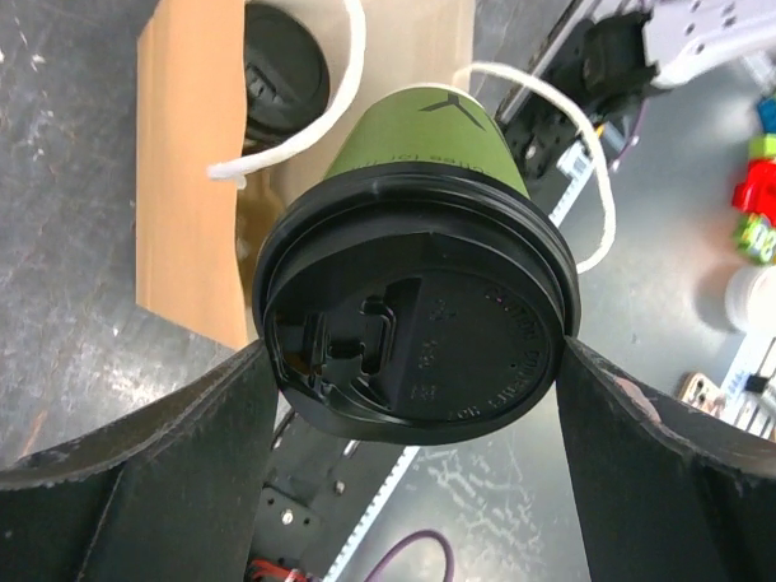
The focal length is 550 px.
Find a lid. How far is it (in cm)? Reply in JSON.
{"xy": [416, 296], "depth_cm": 13.2}
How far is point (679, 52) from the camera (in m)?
0.459
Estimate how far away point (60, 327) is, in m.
0.436
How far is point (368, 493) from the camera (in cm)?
53.6
